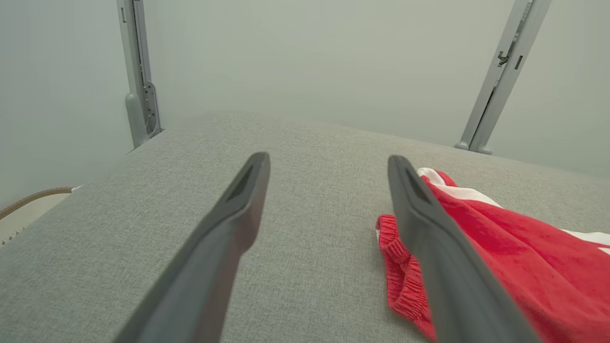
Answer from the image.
The distance between the lens and the point at (500, 167) is 43.8 cm.
Ranking the point at (53, 48) and the point at (215, 260) by depth, the farther comes out as the point at (53, 48).
Looking through the camera, the point at (322, 293) is about 23.9 cm away.
The distance between the lens and the point at (264, 269) is 25.2 cm.
The camera's distance to the point at (379, 336) comes out to 21.7 cm.
From where the picture was taken, the point at (142, 271) is about 24.3 cm away.
